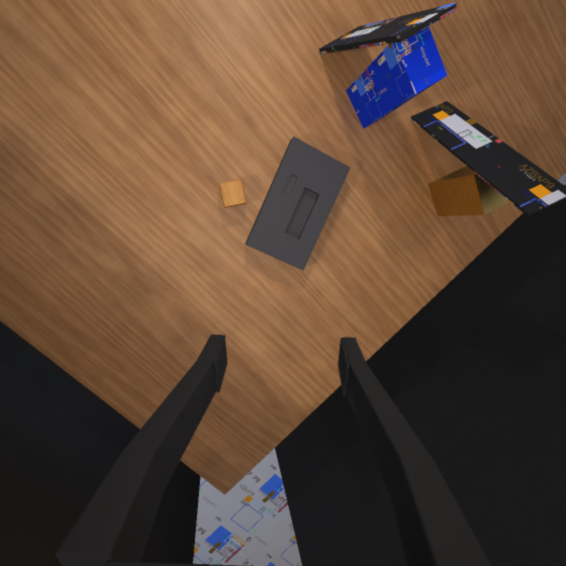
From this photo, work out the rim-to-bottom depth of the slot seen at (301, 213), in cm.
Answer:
about 0.8 centimeters
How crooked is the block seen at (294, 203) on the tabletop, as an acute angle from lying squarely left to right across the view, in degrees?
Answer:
about 65 degrees
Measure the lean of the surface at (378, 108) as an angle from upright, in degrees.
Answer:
about 0 degrees
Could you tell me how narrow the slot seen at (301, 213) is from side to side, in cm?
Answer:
about 2.5 centimeters
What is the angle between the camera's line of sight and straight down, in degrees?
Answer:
about 14 degrees
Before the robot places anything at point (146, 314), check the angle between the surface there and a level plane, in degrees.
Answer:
about 0 degrees
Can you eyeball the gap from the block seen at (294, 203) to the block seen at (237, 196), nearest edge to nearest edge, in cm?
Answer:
about 2.3 centimeters
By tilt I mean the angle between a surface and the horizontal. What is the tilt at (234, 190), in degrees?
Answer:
about 0 degrees
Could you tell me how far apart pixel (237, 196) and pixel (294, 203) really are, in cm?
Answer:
about 8.5 centimeters
